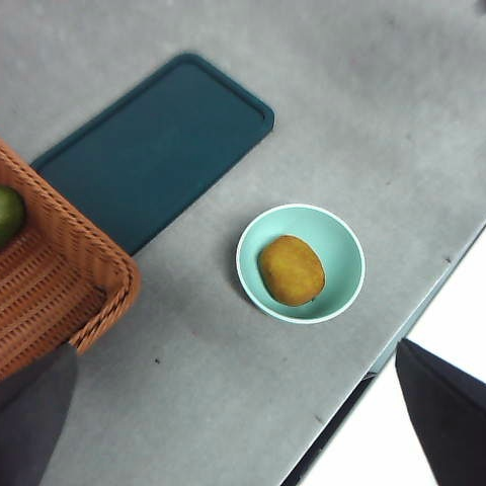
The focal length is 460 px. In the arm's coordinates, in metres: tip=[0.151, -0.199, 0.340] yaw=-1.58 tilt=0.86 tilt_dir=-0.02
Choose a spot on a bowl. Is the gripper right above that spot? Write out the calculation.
Bowl: pixel (257, 238)
Going straight down, the gripper lands at: (238, 455)
Gap right in the picture ≈ 0.020 m
Gap up in the picture ≈ 0.198 m
Picture right, in the arm's axes = (cos(yaw), sin(yaw)) = (cos(-1.58), sin(-1.58)) = (-0.009, -1.000)
Picture up, in the arm's axes = (-sin(yaw), cos(yaw)) = (1.000, -0.009)
Move = gap right × picture right + gap up × picture up = 0.020 × (-0.009, -1.000) + 0.198 × (1.000, -0.009) = (0.198, -0.022) m
Goal = tip + move = (0.151, -0.199) + (0.198, -0.022) = (0.349, -0.221) m
Distance to move = √(0.198² + (-0.022)²) = 0.199 m
Lined up (within 0.02 m)? 0.199 ≥ 0.02, so no
